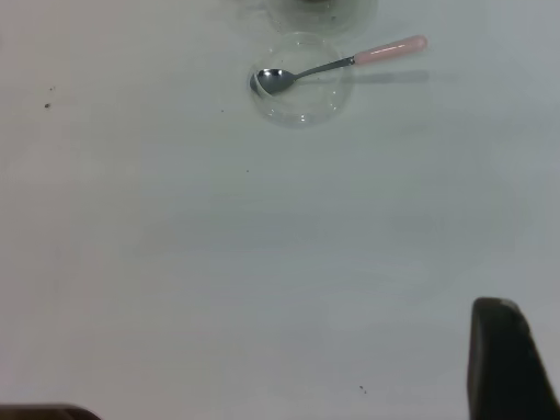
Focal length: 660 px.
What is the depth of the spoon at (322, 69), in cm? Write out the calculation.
Physical span ≈ 14.3 cm
Endpoints: (259, 83), (425, 47)
Span in the image = √((425 - 259)² + (83 - 47)²) = 170 px
Depth = focal length × physical span / span in the image = 660 × 14.3 / 170 = 55.5 cm
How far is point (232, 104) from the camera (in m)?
0.56
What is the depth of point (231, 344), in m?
0.46
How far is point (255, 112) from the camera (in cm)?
55.3
